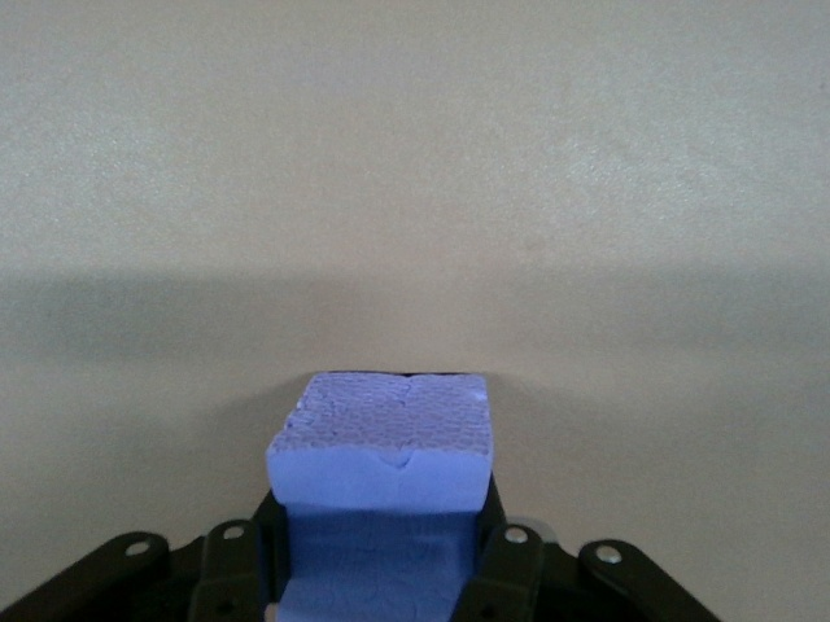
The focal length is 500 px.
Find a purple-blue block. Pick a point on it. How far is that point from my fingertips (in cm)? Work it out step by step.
Where the fingertips would meet: pixel (387, 506), depth ≈ 16.4 cm
Purple-blue block: pixel (379, 459), depth ≈ 11.9 cm
Ahead = object depth − fingertip depth = 11.9 − 16.4 = -4.5 cm
Right of the fingertips ≈ 0.1 cm
Down from the fingertips ≈ -2.8 cm
Total distance = √(ahead² + right² + down²) = √((-4.5)² + 0.1² + (-2.8)²) = 5.3 cm
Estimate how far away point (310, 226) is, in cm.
17.1
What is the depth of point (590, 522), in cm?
19.1
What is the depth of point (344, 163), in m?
0.168
